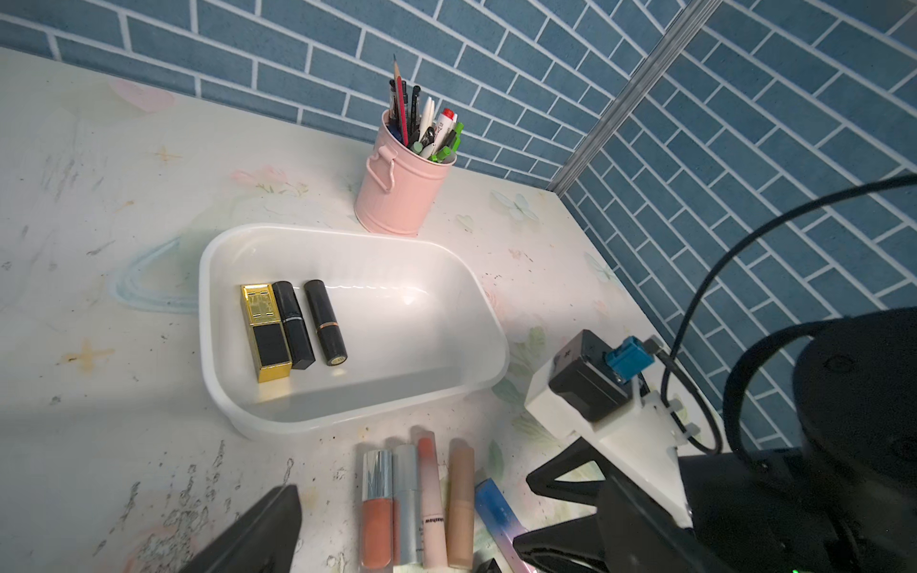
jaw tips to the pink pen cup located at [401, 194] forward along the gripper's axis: 12.8 inches
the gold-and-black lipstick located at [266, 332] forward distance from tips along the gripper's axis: 6.1 inches
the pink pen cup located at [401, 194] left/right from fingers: 2.1 inches left
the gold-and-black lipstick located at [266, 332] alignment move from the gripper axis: 5.7 inches left, 1.7 inches down
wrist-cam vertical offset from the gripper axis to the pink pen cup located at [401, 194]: 1.1 inches up
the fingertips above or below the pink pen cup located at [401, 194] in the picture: below
